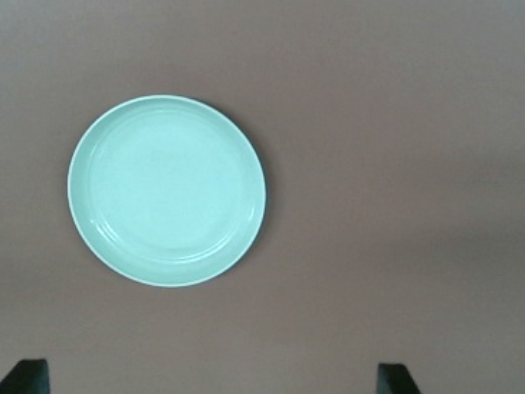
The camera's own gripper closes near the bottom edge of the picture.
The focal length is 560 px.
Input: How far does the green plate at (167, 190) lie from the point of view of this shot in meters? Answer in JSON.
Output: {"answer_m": 0.578}
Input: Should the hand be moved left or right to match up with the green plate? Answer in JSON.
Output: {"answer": "left"}
